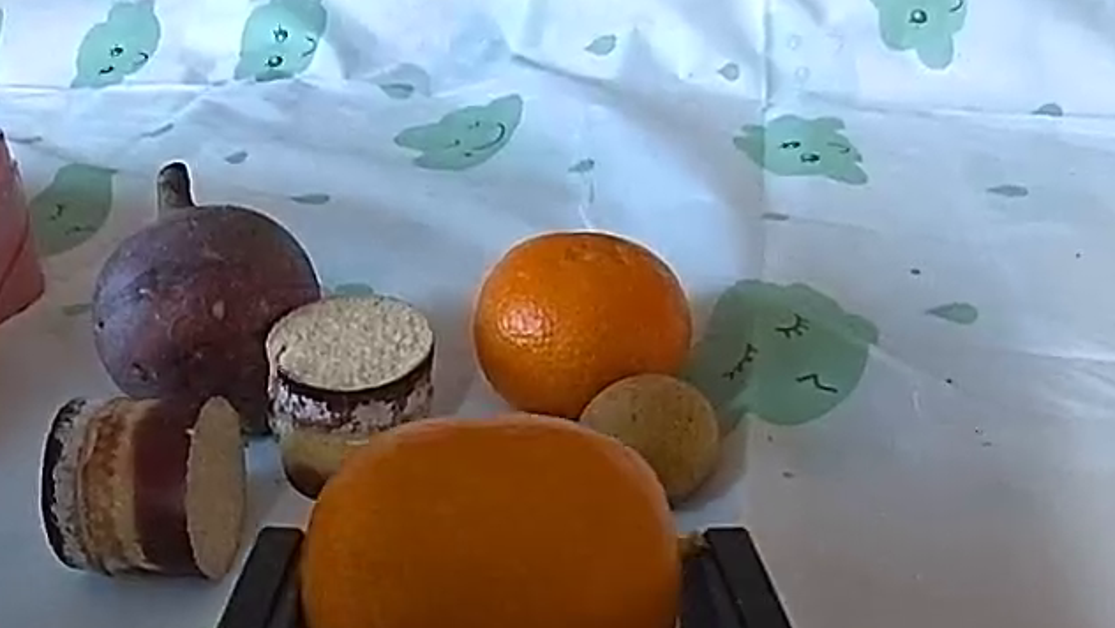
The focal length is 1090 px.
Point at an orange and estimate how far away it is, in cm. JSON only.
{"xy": [486, 579], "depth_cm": 9.9}
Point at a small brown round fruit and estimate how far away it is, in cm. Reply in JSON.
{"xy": [653, 413], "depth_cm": 20.5}
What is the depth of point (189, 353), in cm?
21.6
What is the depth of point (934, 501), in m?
0.199
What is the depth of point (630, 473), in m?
0.109
